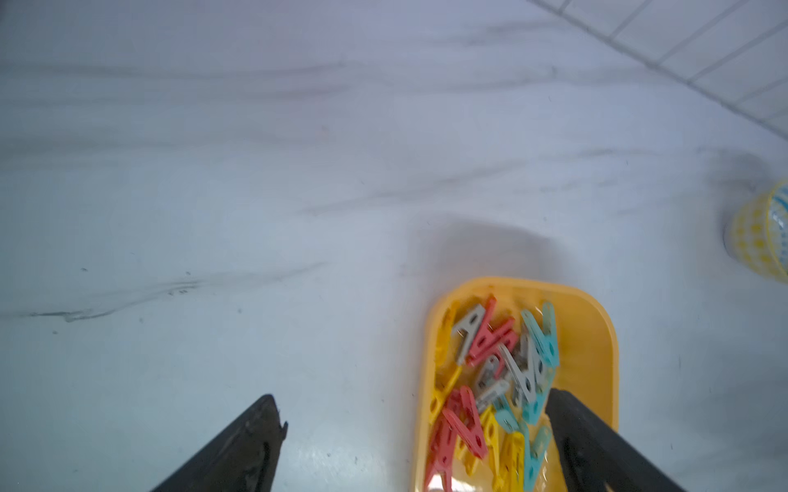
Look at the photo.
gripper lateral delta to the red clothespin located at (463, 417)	5.2 cm to the right
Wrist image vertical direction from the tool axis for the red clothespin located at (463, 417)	down
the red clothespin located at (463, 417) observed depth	23.7 cm
